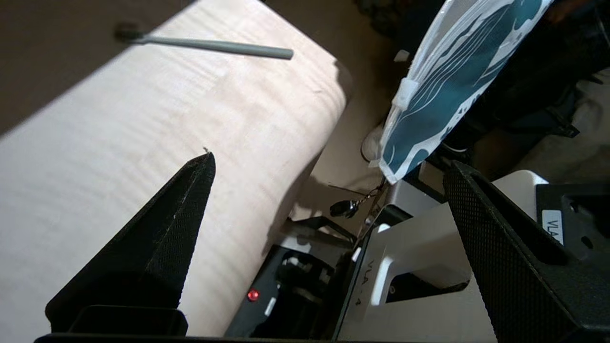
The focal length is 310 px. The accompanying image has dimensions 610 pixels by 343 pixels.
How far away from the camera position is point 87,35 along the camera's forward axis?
266 mm

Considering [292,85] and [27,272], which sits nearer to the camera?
[27,272]

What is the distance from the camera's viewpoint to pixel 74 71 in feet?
0.816

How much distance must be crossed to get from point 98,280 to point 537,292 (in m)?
0.100

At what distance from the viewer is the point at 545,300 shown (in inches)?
2.74

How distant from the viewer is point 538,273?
0.238ft

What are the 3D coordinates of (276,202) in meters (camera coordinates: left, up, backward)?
(0.028, -0.024, -0.284)

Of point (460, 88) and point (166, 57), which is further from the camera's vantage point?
point (166, 57)

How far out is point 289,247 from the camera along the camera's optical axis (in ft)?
2.608

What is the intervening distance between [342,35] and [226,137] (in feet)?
4.938

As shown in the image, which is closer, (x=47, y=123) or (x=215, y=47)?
(x=47, y=123)

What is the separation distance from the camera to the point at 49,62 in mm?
243

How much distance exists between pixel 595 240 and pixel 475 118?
347mm

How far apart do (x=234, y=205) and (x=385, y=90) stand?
146.3 cm

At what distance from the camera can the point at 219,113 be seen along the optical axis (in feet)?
0.954

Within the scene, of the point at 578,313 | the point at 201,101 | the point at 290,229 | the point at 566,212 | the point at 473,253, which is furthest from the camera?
the point at 290,229

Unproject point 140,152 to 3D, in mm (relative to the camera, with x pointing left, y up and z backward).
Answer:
(133, 19, -246)

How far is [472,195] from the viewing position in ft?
0.331

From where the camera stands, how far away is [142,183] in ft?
0.777

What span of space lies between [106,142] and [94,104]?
35 mm

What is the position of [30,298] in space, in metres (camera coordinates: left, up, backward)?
(0.165, -0.073, -0.184)

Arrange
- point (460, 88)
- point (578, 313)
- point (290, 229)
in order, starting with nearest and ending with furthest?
point (578, 313) < point (460, 88) < point (290, 229)

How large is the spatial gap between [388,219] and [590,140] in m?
1.178
